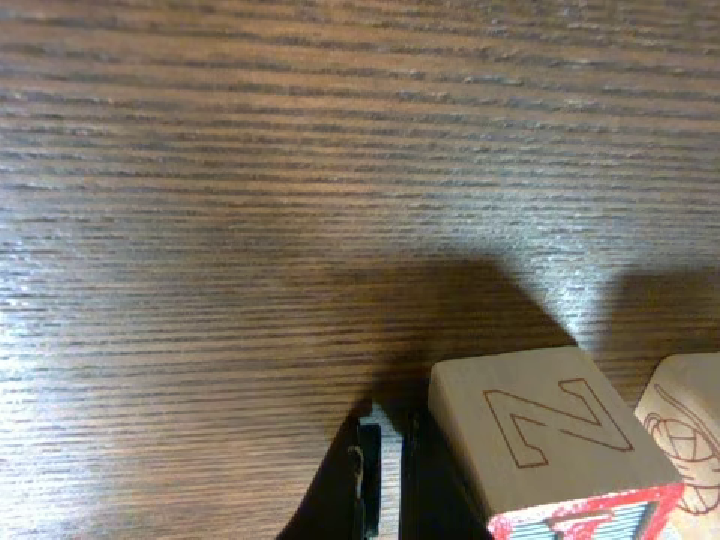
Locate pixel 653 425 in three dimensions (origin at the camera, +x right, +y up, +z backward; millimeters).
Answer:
(60, -32, -97)

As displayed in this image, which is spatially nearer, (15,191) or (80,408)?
(15,191)

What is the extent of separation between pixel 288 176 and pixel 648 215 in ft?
0.194

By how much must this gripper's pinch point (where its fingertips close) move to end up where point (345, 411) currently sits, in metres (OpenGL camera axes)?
(-0.004, 0.007, 0.002)

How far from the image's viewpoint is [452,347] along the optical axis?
0.290 ft

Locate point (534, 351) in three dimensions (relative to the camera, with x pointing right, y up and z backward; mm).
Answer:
(33, -15, -90)

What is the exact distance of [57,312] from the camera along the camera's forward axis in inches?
2.92

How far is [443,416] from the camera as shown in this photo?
0.269 ft

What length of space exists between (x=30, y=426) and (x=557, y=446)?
0.287ft

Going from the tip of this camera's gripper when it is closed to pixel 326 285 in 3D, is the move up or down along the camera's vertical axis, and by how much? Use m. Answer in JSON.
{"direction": "up", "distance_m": 0.031}

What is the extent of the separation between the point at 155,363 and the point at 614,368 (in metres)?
0.087

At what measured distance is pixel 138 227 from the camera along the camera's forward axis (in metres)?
0.069

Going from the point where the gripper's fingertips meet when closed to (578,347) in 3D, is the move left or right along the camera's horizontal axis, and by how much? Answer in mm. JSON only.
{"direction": "right", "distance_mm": 40}

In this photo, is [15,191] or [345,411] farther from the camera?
[345,411]

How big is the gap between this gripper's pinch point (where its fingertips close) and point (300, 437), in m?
0.013

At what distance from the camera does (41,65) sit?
0.187 feet

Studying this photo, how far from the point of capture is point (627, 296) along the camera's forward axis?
0.088 meters

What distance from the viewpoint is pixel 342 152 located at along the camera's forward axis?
0.067m

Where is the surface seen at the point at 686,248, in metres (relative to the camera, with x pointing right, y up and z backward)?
(0.058, 0.004, -0.084)

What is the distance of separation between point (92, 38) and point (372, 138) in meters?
0.035

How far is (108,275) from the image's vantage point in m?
0.072

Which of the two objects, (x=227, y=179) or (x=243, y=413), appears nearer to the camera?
(x=227, y=179)

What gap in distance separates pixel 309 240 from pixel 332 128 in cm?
1.7

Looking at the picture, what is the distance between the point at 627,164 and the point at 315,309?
0.054m

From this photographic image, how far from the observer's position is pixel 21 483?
0.301 ft
